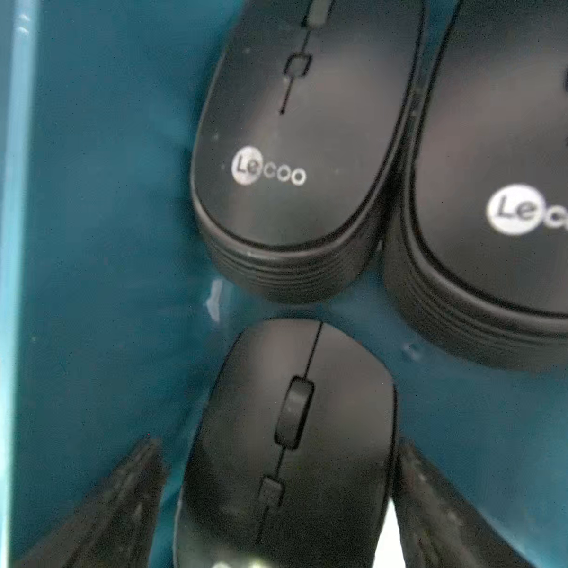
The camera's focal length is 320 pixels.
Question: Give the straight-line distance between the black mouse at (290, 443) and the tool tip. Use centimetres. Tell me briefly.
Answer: The gap from the gripper tips to the black mouse at (290, 443) is around 1.1 cm.

